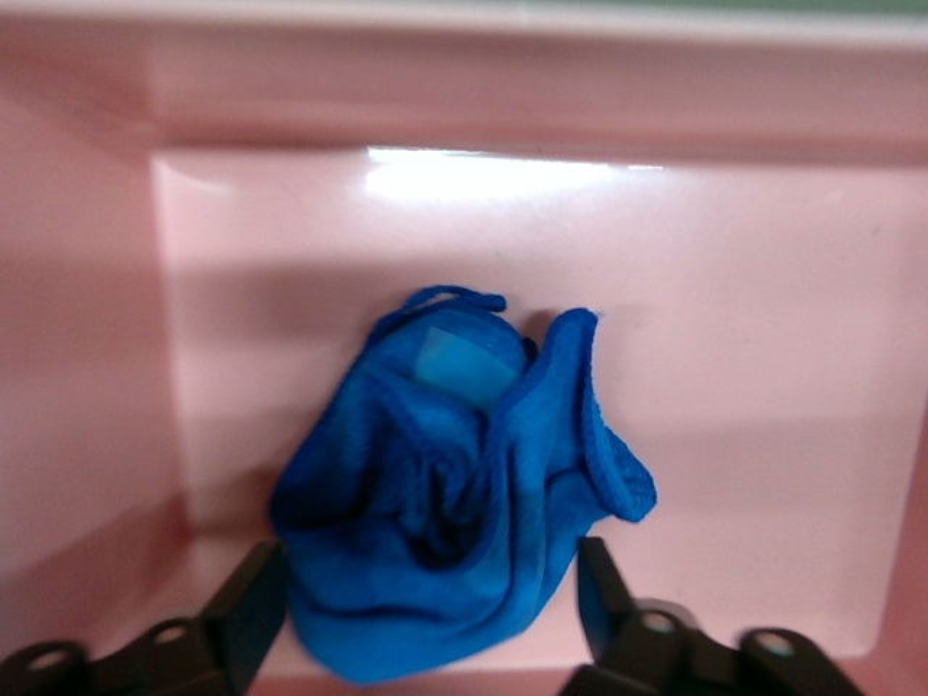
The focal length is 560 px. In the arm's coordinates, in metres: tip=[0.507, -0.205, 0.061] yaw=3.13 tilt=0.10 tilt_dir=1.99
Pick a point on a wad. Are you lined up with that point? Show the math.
Wad: at (450, 492)
Going straight down, the gripper lands at: (431, 494)
Gap right in the image ~ 0.007 m
Gap up in the image ~ 0.003 m
Image right, in the arm's axes = (cos(yaw), sin(yaw)) = (cos(3.13), sin(3.13)) = (-1.000, 0.012)
Image up, in the arm's axes = (-sin(yaw), cos(yaw)) = (-0.012, -1.000)
Move = gap right * image right + gap up * image up = 0.007 * (-1.000, 0.012) + 0.003 * (-0.012, -1.000) = (-0.007, -0.003) m
New position = tip + move = (0.507, -0.205) + (-0.007, -0.003) = (0.500, -0.208) m
Length of the move = sqrt((-0.007)**2 + (-0.003)**2) = 0.008 m
Lined up (within 0.02 m)? 0.008 < 0.02, so yes
